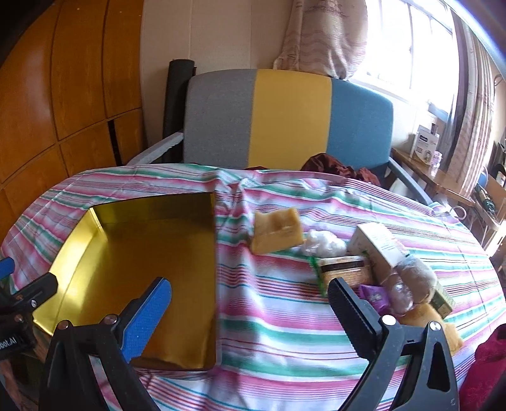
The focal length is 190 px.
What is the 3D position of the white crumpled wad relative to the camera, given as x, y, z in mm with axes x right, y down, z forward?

(109, 37, 272)

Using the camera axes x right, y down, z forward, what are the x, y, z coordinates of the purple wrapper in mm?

(168, 102, 201)

